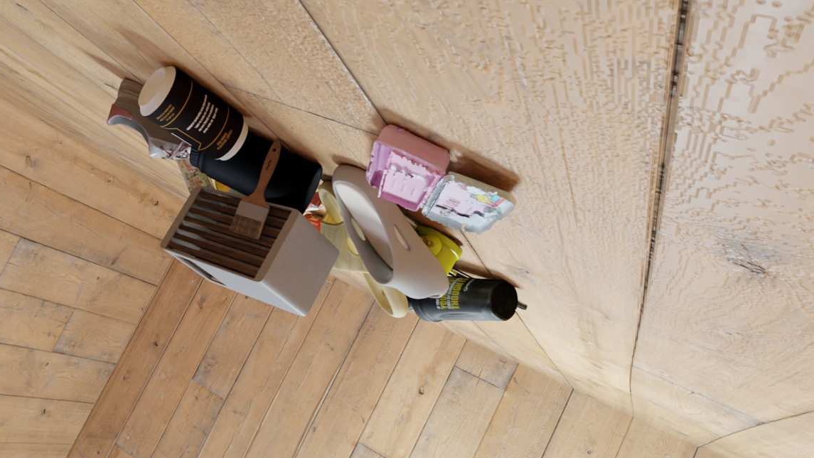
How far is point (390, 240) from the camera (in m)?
0.881
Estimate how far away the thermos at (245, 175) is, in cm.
95.9
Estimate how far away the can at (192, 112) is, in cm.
83.9
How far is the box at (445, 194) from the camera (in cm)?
70.2
